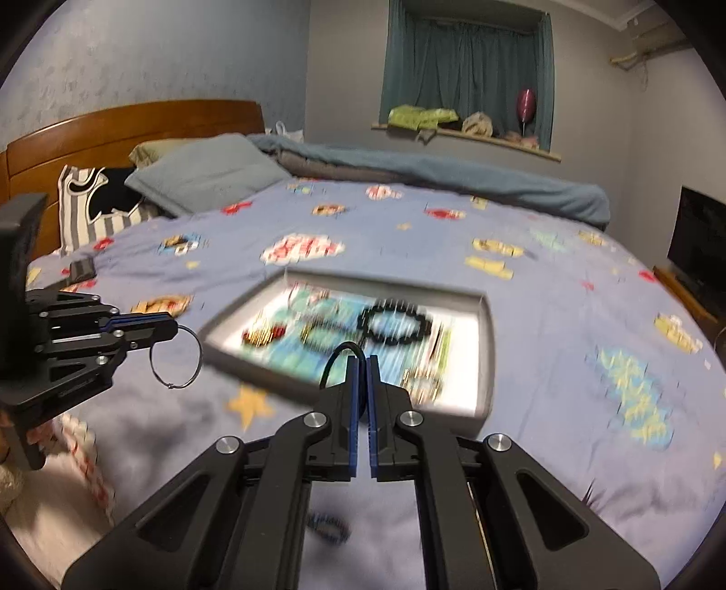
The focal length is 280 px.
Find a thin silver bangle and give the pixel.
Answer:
(177, 359)

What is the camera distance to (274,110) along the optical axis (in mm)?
1732

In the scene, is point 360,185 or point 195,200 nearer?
point 195,200

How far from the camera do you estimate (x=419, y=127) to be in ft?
6.248

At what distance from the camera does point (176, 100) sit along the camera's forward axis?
93.8 cm

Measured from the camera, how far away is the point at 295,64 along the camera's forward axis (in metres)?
1.734

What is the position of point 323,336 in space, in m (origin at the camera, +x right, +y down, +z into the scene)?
(-0.041, 0.044, 0.316)

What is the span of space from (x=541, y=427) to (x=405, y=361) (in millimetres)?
152

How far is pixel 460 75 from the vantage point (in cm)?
195.4

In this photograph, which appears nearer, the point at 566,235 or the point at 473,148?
the point at 566,235

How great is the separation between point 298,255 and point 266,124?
5.898 feet

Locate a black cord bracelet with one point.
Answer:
(340, 356)

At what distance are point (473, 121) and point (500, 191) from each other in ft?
4.730

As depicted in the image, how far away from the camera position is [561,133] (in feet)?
4.916

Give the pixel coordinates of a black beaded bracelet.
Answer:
(395,325)

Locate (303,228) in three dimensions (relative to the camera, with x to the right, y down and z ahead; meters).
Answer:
(-0.134, -0.167, 0.652)

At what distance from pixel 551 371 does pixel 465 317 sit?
13.1 centimetres

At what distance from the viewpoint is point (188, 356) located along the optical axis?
280mm

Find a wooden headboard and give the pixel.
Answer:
(136, 127)

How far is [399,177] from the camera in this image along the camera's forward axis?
1147mm

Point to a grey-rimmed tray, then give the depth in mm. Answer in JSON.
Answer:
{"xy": [486, 359], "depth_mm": 246}

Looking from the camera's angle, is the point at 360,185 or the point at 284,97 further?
the point at 284,97
